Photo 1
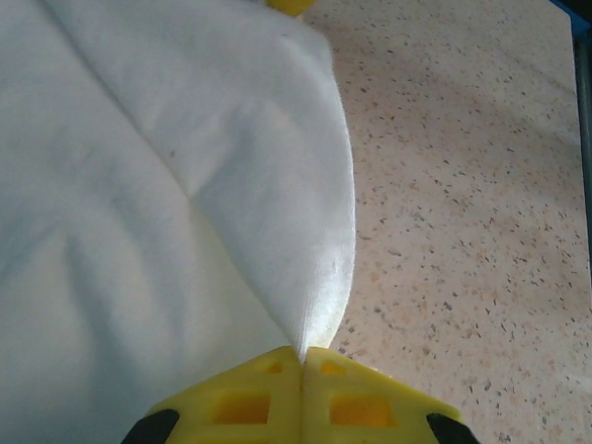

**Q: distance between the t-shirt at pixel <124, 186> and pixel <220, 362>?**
About 6.2 centimetres

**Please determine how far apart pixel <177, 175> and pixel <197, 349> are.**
About 5.8 centimetres

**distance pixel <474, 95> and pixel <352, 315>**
About 18.6 centimetres

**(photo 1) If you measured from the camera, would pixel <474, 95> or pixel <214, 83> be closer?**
Pixel <214, 83>

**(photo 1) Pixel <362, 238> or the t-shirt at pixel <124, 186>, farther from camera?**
Pixel <362, 238>

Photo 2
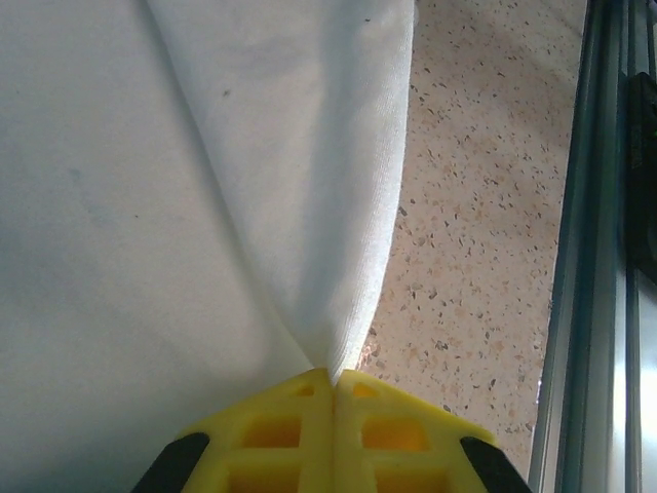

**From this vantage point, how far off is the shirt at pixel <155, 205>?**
About 10.0 centimetres

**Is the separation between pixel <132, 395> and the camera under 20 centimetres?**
Yep

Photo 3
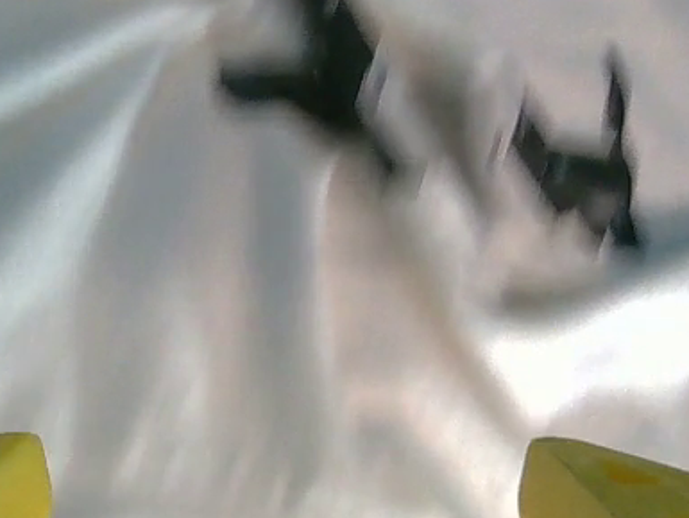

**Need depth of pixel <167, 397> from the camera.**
About 17.5 centimetres

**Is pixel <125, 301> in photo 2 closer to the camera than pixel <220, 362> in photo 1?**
Yep

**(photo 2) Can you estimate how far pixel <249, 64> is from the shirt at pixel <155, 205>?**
About 6.2 centimetres

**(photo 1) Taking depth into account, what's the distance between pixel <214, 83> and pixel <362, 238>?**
About 8.3 centimetres

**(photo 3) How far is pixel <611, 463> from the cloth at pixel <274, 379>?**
About 11.5 centimetres

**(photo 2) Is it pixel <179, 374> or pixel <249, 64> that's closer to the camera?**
Pixel <179, 374>

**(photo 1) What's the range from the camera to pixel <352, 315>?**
About 13.8 centimetres

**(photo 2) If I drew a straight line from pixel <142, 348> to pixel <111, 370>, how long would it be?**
About 0.7 centimetres

